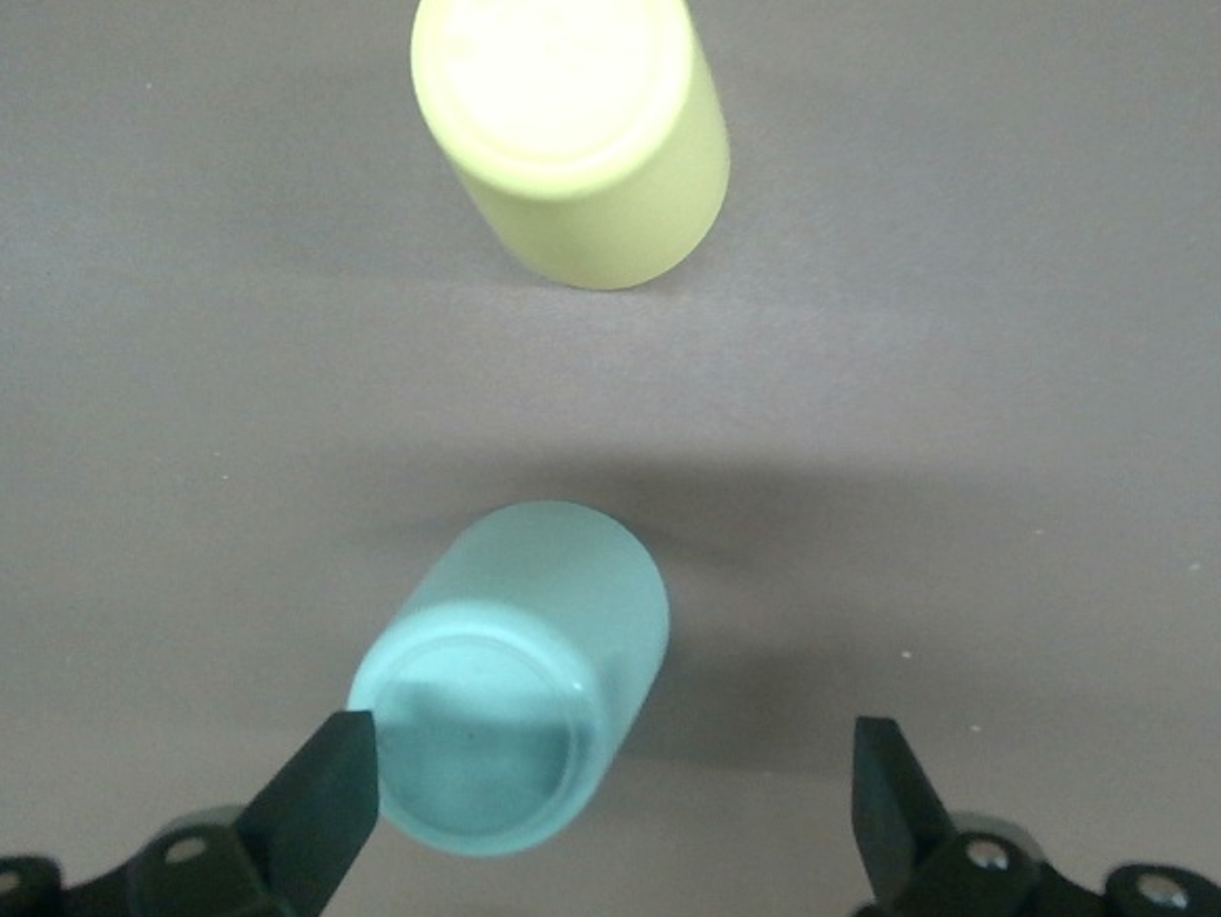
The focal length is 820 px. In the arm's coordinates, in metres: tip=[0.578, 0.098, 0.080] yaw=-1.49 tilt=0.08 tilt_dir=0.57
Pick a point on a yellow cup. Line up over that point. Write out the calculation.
Yellow cup: pixel (571, 105)
Where the gripper would land: (625, 729)
Error right in the image: about -0.008 m
Error up in the image: about 0.125 m
Image right, in the arm's axes = (cos(yaw), sin(yaw)) = (cos(-1.49), sin(-1.49)) = (0.081, -0.997)
Image up, in the arm's axes = (-sin(yaw), cos(yaw)) = (0.997, 0.081)
Move = error right * image right + error up * image up = -0.008 * (0.081, -0.997) + 0.125 * (0.997, 0.081) = (0.124, 0.018) m
Goal = tip + move = (0.578, 0.098) + (0.124, 0.018) = (0.702, 0.116) m
Distance to move = sqrt(0.124^2 + 0.018^2) = 0.125 m
Already lined up (within 0.02 m)? 0.125 >= 0.02, so no
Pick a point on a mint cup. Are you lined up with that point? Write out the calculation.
Mint cup: pixel (517, 704)
Where the gripper would land: (625, 729)
Error right in the image: about -0.020 m
Error up in the image: about 0.010 m
Image right, in the arm's axes = (cos(yaw), sin(yaw)) = (cos(-1.49), sin(-1.49)) = (0.081, -0.997)
Image up, in the arm's axes = (-sin(yaw), cos(yaw)) = (0.997, 0.081)
Move = error right * image right + error up * image up = -0.020 * (0.081, -0.997) + 0.010 * (0.997, 0.081) = (0.008, 0.021) m
Goal = tip + move = (0.578, 0.098) + (0.008, 0.021) = (0.586, 0.119) m
Distance to move = sqrt(0.008^2 + 0.021^2) = 0.022 m
Lined up (within 0.02 m)? 0.022 >= 0.02, so no
